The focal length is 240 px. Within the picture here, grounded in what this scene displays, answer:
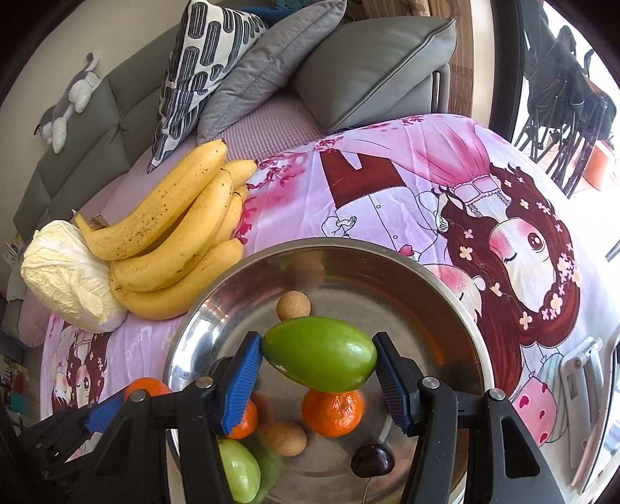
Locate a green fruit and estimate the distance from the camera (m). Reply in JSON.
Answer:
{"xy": [320, 353], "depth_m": 0.098}

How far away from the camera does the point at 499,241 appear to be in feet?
0.538

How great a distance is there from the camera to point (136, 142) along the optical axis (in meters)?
0.668

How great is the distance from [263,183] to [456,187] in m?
0.235

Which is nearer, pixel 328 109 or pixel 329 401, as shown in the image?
pixel 329 401

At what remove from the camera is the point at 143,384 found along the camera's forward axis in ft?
0.400

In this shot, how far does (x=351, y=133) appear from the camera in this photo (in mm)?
302

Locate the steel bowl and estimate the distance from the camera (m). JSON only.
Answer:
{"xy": [413, 310], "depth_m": 0.155}

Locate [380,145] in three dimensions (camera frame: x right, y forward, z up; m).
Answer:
(0.086, 0.271, 0.166)

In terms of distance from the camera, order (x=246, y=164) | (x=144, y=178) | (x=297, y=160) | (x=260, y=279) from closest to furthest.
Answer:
1. (x=260, y=279)
2. (x=246, y=164)
3. (x=297, y=160)
4. (x=144, y=178)

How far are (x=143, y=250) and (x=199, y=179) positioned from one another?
94 mm

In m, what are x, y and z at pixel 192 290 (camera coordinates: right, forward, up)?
(-0.120, 0.211, -0.017)

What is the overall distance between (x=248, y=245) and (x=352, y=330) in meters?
0.170

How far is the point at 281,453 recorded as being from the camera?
0.123m

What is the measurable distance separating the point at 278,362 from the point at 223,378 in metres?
0.031

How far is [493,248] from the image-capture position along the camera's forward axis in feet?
0.536

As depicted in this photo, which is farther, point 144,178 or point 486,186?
point 144,178

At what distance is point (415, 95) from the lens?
29.4 cm

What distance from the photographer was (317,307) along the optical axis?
0.614 ft
